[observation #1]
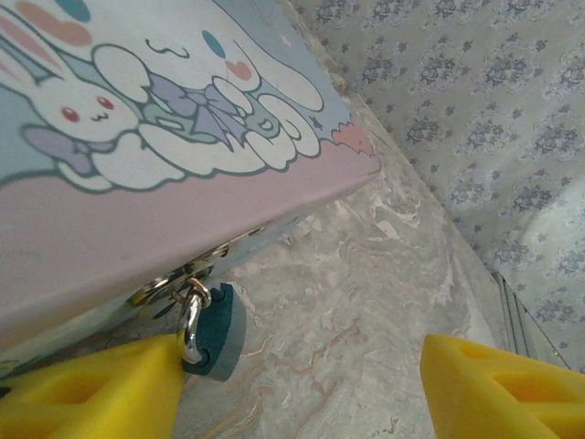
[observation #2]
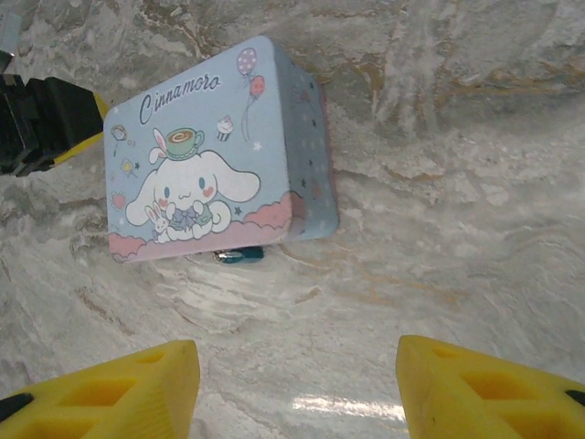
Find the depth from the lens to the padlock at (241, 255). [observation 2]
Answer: 27.9cm or so.
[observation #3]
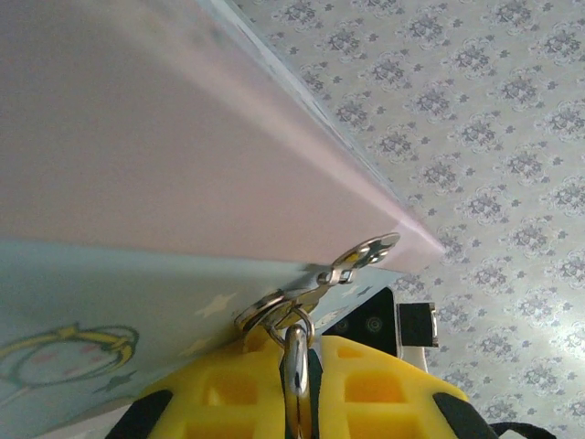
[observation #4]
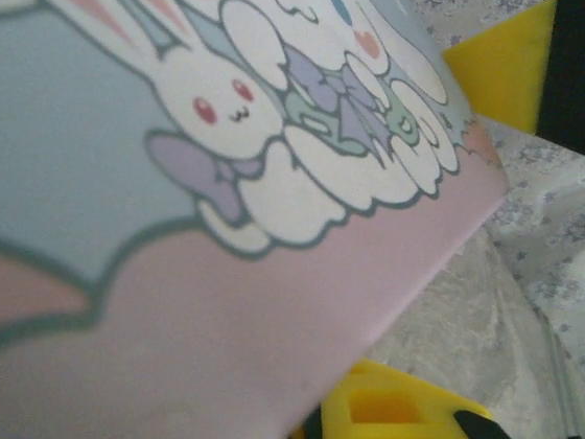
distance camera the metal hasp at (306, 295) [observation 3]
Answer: 8.4cm or so.
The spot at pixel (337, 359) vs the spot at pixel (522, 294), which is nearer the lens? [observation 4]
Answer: The spot at pixel (337, 359) is closer to the camera.
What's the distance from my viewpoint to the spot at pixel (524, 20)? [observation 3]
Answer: About 55.1cm from the camera.
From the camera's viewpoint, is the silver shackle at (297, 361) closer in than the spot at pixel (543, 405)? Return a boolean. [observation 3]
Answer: true
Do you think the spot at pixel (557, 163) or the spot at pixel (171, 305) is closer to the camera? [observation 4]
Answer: That's the spot at pixel (171, 305).
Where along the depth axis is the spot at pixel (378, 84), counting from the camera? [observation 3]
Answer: Maybe 58.0cm.
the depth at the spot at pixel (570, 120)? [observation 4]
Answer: 10.2cm.
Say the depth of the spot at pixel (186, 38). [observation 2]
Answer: The camera is 36.2cm from the spot at pixel (186, 38).
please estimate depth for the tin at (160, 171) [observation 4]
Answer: It's about 4.5cm away.
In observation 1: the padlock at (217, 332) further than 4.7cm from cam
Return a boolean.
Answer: true
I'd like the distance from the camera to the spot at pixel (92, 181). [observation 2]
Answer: I'd estimate 43.7cm.
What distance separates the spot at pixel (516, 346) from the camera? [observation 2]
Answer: Its depth is about 20.8cm.
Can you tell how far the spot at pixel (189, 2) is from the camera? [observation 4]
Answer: 5.7cm, roughly.
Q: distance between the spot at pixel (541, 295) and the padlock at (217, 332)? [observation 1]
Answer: roughly 59.9cm
